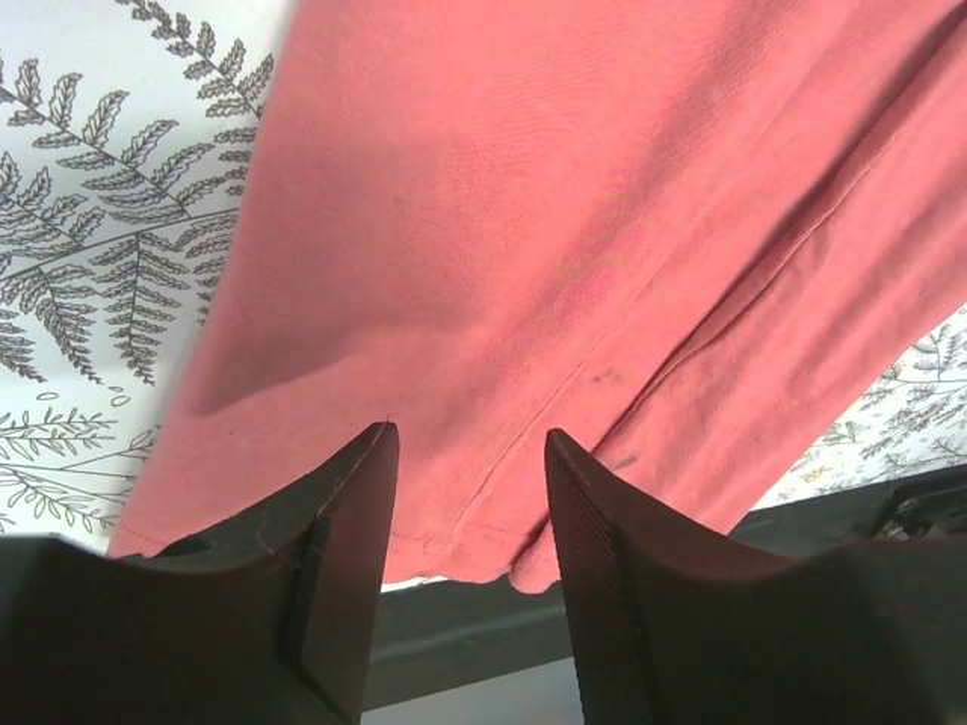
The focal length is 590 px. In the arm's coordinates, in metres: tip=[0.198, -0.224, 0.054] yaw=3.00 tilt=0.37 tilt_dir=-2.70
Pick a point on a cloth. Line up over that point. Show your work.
Cloth: at (653, 230)
Spot straight below the gripper: (429, 353)
Offset right in the image ≈ 0.066 m
Offset up in the image ≈ 0.032 m
Image right, in the arm's axes = (cos(yaw), sin(yaw)) = (cos(3.00), sin(3.00)) = (-0.990, 0.141)
Image up, in the arm's axes = (-sin(yaw), cos(yaw)) = (-0.141, -0.990)
Move = offset right × image right + offset up × image up = 0.066 × (-0.990, 0.141) + 0.032 × (-0.141, -0.990) = (-0.070, -0.022) m
Goal = tip + move = (0.198, -0.224) + (-0.070, -0.022) = (0.128, -0.246) m
Distance to move = √((-0.070)² + (-0.022)²) = 0.073 m
Lined up before moving (within 0.02 m)? 0.073 ≥ 0.02, so no
